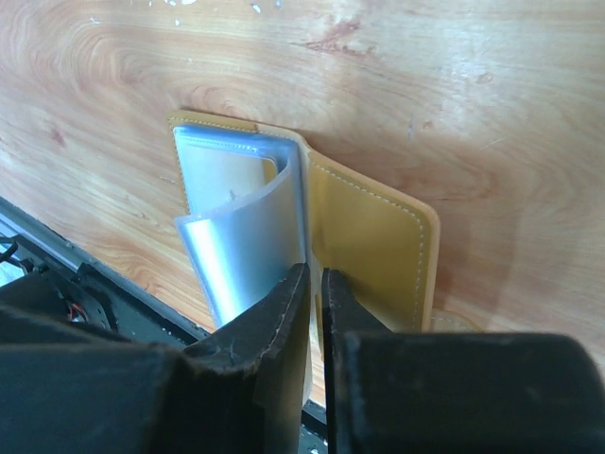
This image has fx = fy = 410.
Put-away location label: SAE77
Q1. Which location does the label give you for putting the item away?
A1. The label gives the location SAE77.

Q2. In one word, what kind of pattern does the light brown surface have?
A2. Woodgrain

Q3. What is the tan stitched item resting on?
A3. It is resting on a wooden-looking surface.

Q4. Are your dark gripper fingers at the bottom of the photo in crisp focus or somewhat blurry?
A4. The gripper fingers look somewhat blurry.

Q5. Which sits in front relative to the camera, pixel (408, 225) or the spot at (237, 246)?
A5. Pixel (408, 225) sits closer.

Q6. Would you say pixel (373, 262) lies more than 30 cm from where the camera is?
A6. Nope.

